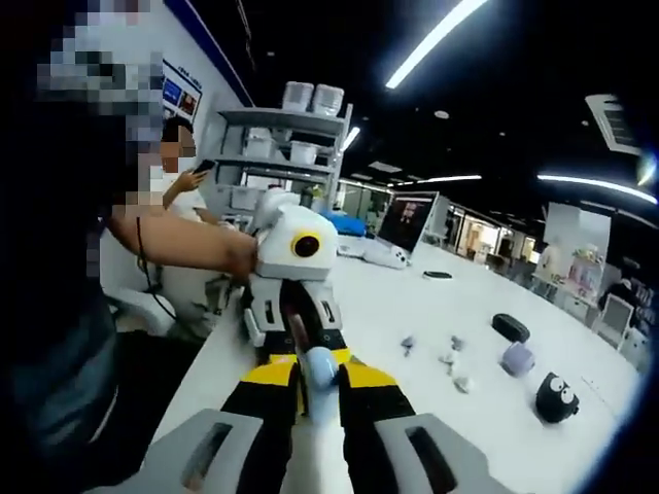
**Question:** Has the spot at (389, 415) got more than 10 centimeters of space between it and the camera?
a) No
b) Yes
**Answer:** a) No

**Question:** I wonder if the spot at (149, 297) is further away from the camera than the spot at (383, 333).
a) No
b) Yes
**Answer:** b) Yes

**Question:** Please determine how far apart the spot at (301, 209) and the spot at (453, 219) are.
a) 443.8 centimeters
b) 629.5 centimeters
**Answer:** b) 629.5 centimeters

**Question:** Between the table at (412, 298) and the spot at (453, 219), which is at greater depth?
a) the table at (412, 298)
b) the spot at (453, 219)
**Answer:** b) the spot at (453, 219)

